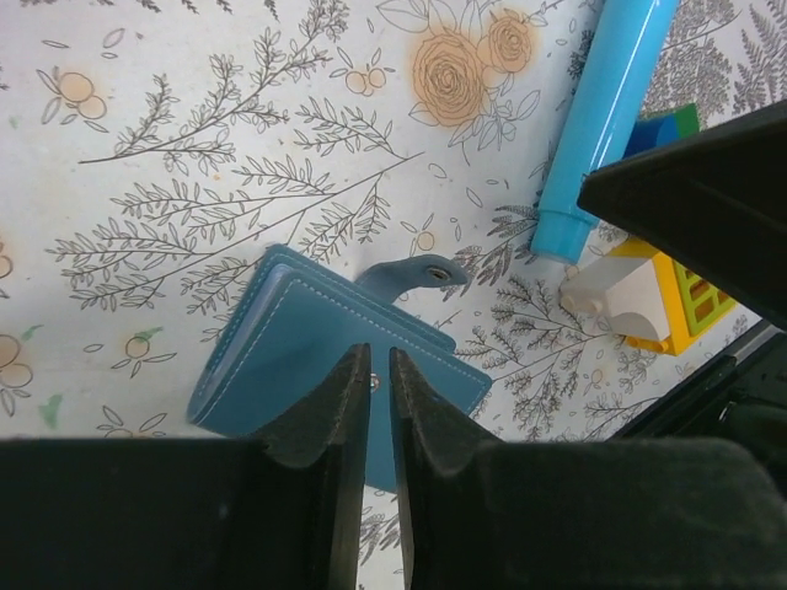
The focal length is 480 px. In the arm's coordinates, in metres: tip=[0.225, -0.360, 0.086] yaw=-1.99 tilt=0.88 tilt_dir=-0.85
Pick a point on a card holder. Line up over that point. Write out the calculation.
Card holder: at (301, 314)
Where the gripper would land: (340, 340)
Error right in the image: about -0.015 m
Error up in the image: about 0.011 m
Image right, in the arm's axes = (cos(yaw), sin(yaw)) = (cos(-1.99), sin(-1.99)) = (-0.407, -0.913)
Image up, in the arm's axes = (-sin(yaw), cos(yaw)) = (0.913, -0.407)
Move = error right * image right + error up * image up = -0.015 * (-0.407, -0.913) + 0.011 * (0.913, -0.407) = (0.016, 0.009) m
Goal = tip + move = (0.225, -0.360) + (0.016, 0.009) = (0.241, -0.351) m
Distance to move = sqrt(0.016^2 + 0.009^2) = 0.018 m
Lined up before moving (within 0.02 m)? 0.018 < 0.02, so yes
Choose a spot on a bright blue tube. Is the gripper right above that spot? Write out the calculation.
Bright blue tube: at (632, 30)
Where the gripper would land: (340, 340)
Error right in the image: about 0.151 m
Error up in the image: about 0.142 m
Image right, in the arm's axes = (cos(yaw), sin(yaw)) = (cos(-1.99), sin(-1.99)) = (-0.407, -0.913)
Image up, in the arm's axes = (-sin(yaw), cos(yaw)) = (0.913, -0.407)
Move = error right * image right + error up * image up = 0.151 * (-0.407, -0.913) + 0.142 * (0.913, -0.407) = (0.068, -0.196) m
Goal = tip + move = (0.225, -0.360) + (0.068, -0.196) = (0.293, -0.556) m
Distance to move = sqrt(0.068^2 + (-0.196)^2) = 0.207 m
Lined up (within 0.02 m)? 0.207 >= 0.02, so no
